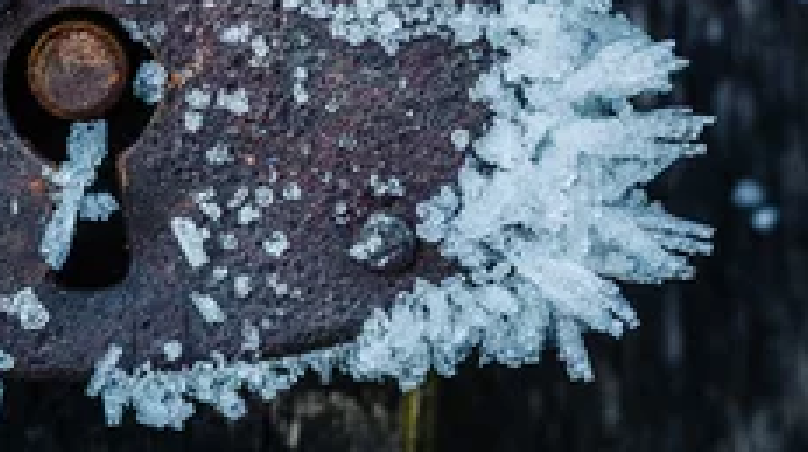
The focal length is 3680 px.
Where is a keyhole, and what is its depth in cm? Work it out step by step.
Location: (71, 103)
Edge pixels: (68, 12), (103, 285)
Span in the image = √((103 - 68)² + (285 - 12)²) = 275 px
True span ≈ 1.9 cm
Distance = focal length × true span / span in the image = 3680 × 1.9 / 275 = 25.4 cm
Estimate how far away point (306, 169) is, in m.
0.257
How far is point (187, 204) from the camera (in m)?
0.257
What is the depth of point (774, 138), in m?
0.311
